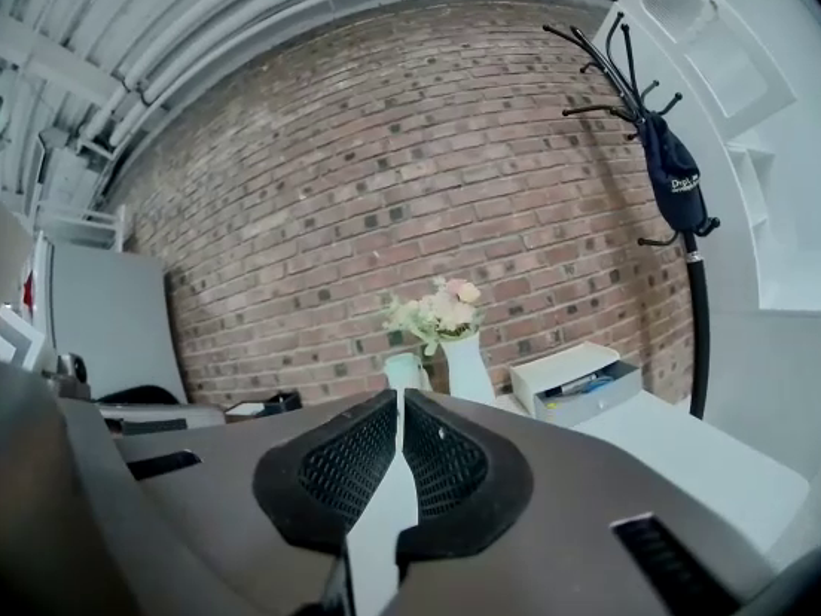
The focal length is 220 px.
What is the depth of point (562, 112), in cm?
52.2
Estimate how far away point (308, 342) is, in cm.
67.9
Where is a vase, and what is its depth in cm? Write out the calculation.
Position in the image: (470, 383)
Opposite edges: (450, 377), (486, 367)
Apparent span = √((486 - 450)² + (377 - 367)²) = 37 px
Physical span ≈ 7.3 cm
Depth = focal length × physical span / apparent span = 220 × 7.3 / 37 = 43.4 cm
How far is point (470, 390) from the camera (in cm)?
40.3
